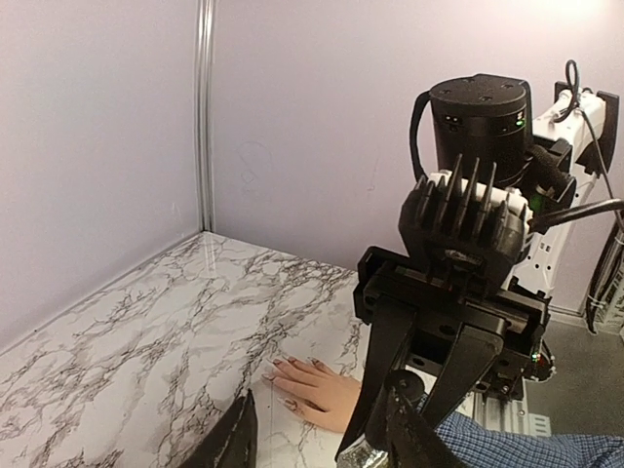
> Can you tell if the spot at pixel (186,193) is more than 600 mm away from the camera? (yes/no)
yes
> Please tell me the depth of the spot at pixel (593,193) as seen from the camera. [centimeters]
48.5
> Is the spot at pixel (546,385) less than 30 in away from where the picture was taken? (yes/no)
yes
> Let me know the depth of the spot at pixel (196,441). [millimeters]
330
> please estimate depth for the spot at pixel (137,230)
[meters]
0.687
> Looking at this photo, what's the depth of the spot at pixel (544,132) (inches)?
10.0
